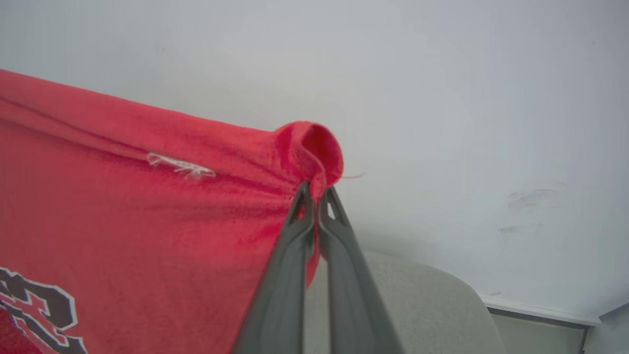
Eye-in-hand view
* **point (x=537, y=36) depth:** 32 cm.
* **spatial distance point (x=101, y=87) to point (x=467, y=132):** 69 cm.
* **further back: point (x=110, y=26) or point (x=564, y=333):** Point (x=564, y=333).
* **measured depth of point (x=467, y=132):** 42 cm.
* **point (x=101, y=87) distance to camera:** 46 cm.
